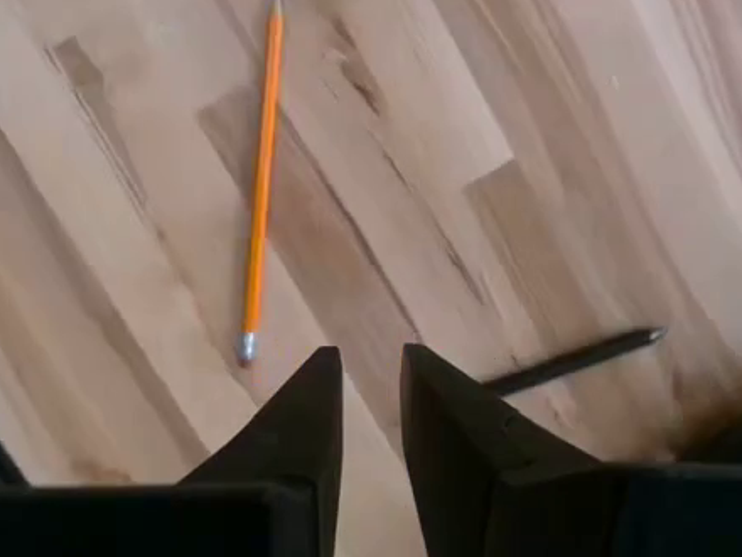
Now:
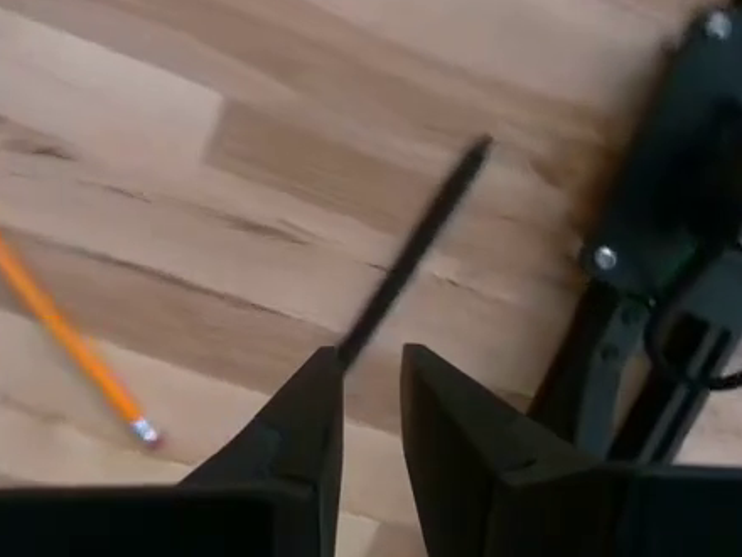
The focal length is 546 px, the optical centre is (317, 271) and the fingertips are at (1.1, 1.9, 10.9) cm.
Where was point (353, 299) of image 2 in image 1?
[479, 370]
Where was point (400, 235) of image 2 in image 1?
[547, 350]
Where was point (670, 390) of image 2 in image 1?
out of view
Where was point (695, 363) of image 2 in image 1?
out of view
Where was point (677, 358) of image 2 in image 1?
out of view
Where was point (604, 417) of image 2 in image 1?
out of view
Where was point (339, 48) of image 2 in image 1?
[613, 189]
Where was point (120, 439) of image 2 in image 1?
[218, 337]
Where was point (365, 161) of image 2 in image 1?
[567, 278]
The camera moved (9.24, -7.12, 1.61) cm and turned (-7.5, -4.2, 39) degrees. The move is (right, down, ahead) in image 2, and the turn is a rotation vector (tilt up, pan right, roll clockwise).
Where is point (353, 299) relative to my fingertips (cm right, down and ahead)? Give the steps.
Match in image 1: (479, 370)
Lens distortion: small
Corrected for the turn = (479, 370) rotated by (7.5, 4.2, -39) degrees = (524, 165)
Disparity in x = 524 - 353 = 171 px
Pixels from centre = 524 - 317 = 207 px
Depth = (focal length × move right - pixels from centre × move ahead) / disparity = (546 × 9.24 - 207 × 1.61) / 171 = (5045.04 - 333.27) / 171 = 4711.77 / 171 = 27.6 cm
Right of the camera = (x - centre x) × depth / focal length = (353 - 317) × 27.6 / 546 = 1.8 cm
Down from the camera = (y - centre y) × depth / focal length = (299 - 271) × 27.6 / 546 = 1.4 cm
From the fingertips = (right, down, depth) - fingertips = (1.8, 1.4, 27.6) - (1.1, 1.9, 10.9) = (0.7, -0.5, 16.7) cm
If I closed now, would that point be between the fingertips? no
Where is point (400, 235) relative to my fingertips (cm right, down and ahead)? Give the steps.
Match in image 1: (547, 350)
Lens distortion: small
Corrected for the turn = (547, 350) rotated by (7.5, 4.2, -39) degrees = (570, 102)
Disparity in x = 570 - 400 = 170 px
Pixels from centre = 570 - 317 = 253 px
Depth = (focal length × move right - pixels from centre × move ahead) / disparity = (546 × 9.24 - 253 × 1.61) / 170 = (5045.04 - 407.33) / 170 = 4637.71 / 170 = 27.3 cm
Right of the camera = (x - centre x) × depth / focal length = (400 - 317) × 27.3 / 546 = 4.2 cm
Down from the camera = (y - centre y) × depth / focal length = (235 - 271) × 27.3 / 546 = -1.8 cm
From the fingertips = (right, down, depth) - fingertips = (4.2, -1.8, 27.3) - (1.1, 1.9, 10.9) = (3.1, -3.7, 16.4) cm
If I closed now, would that point be between the fingertips? no
